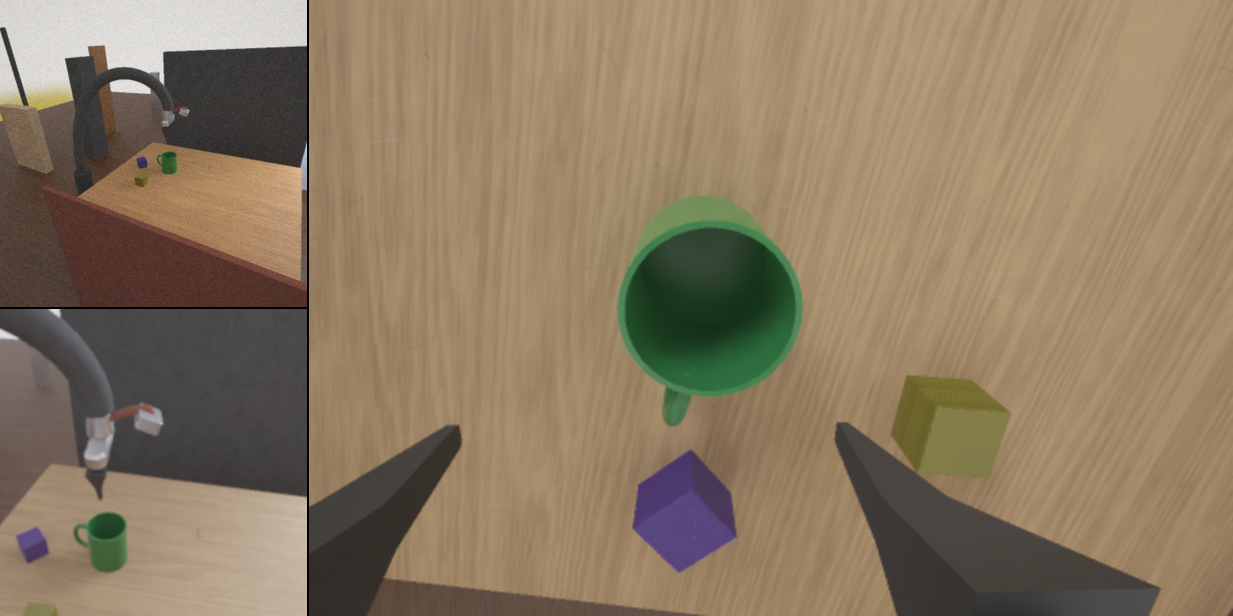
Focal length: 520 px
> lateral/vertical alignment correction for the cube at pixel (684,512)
You'd go 0.2 inches to the right and 5.6 inches down.
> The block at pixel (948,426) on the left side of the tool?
no
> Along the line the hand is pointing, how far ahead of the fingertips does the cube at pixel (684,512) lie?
About 5.4 inches, forward only.
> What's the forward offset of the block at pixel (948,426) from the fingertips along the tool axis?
Close to 5.5 inches.
